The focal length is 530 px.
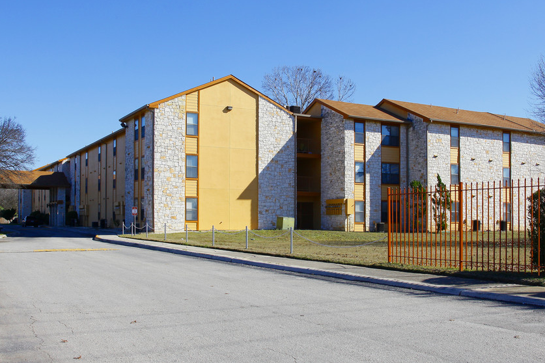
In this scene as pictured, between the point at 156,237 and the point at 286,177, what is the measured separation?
12.8 meters

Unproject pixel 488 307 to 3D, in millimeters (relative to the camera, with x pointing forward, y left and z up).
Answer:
(8910, -3629, -2114)

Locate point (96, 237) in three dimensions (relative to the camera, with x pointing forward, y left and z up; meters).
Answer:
(33.26, 10.89, -3.47)

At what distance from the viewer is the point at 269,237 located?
105 ft

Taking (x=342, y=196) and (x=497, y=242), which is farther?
(x=342, y=196)

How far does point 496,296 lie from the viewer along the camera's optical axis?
31.8 ft

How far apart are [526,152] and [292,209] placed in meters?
21.0

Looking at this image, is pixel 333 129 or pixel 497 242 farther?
pixel 333 129

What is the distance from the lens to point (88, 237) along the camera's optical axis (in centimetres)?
3583

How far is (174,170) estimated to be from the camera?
122 ft

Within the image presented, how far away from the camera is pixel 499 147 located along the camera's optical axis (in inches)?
1707

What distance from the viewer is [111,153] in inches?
1868

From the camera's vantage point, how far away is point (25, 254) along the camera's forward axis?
67.4ft

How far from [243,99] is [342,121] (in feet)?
25.1

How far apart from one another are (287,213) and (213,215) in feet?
19.2

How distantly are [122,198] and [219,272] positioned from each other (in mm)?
30418

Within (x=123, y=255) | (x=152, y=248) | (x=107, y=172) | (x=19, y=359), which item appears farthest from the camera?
(x=107, y=172)

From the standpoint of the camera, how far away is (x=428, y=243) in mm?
25255

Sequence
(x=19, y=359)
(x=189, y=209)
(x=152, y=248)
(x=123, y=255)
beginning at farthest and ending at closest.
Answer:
(x=189, y=209) → (x=152, y=248) → (x=123, y=255) → (x=19, y=359)

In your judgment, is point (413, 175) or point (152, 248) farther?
point (413, 175)

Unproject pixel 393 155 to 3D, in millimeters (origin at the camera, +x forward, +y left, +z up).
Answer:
(40659, -9274, 1971)

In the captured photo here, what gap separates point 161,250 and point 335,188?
1894 centimetres

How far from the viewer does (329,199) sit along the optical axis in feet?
132
